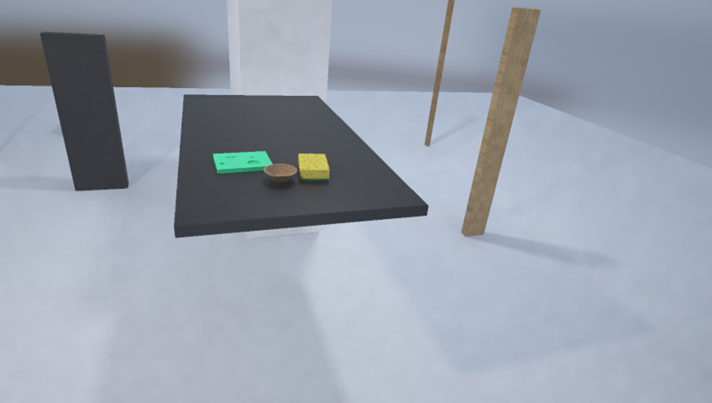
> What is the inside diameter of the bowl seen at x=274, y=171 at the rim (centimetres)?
Approx. 7.3cm
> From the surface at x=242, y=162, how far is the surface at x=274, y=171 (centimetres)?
Approx. 10.2cm
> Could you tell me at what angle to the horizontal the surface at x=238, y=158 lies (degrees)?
Approx. 0 deg
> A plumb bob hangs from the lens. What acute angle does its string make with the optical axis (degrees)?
Approx. 64 deg
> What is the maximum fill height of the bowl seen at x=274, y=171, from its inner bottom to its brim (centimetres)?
Approx. 1.9cm
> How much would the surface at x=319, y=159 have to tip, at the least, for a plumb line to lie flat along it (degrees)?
Approx. 90 deg
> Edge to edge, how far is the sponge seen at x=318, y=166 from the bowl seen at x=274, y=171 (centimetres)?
Approx. 0.8cm
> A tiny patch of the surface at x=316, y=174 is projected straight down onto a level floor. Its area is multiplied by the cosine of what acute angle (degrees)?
Approx. 88 deg
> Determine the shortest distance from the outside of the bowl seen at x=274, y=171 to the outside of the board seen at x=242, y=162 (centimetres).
Approx. 2.7cm
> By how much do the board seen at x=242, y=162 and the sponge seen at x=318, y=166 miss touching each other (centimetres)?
Approx. 6.5cm
